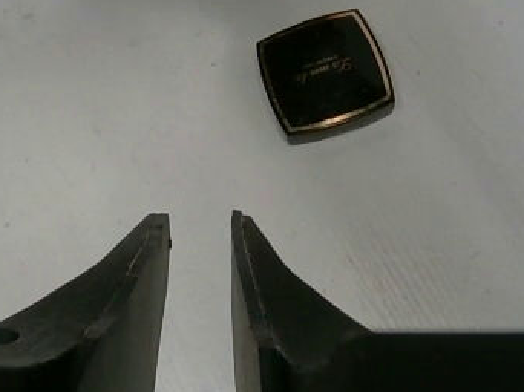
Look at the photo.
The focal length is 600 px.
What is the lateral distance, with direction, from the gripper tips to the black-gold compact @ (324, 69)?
Right: 6.0 cm

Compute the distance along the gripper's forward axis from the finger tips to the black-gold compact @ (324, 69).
Approx. 16.9 cm

